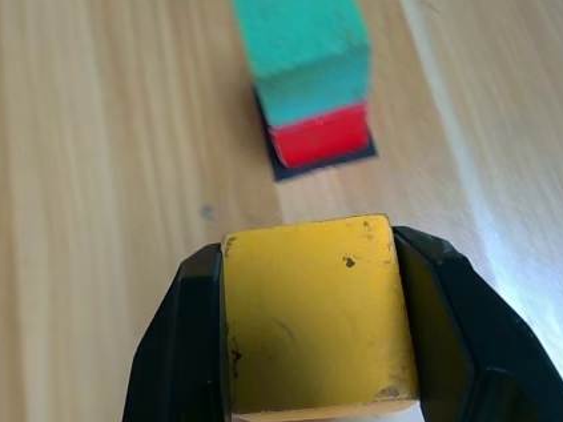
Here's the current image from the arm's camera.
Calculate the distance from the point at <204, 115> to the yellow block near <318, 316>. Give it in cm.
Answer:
My estimate is 17.9cm.
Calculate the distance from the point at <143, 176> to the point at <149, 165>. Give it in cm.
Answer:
My estimate is 0.6cm.
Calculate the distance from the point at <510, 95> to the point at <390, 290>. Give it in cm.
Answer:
My estimate is 17.5cm.
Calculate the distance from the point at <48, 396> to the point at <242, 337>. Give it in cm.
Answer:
My estimate is 17.1cm.
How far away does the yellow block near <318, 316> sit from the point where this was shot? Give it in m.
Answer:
Somewhere near 0.107m.
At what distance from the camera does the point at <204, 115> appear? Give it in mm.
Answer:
It's about 265mm away.
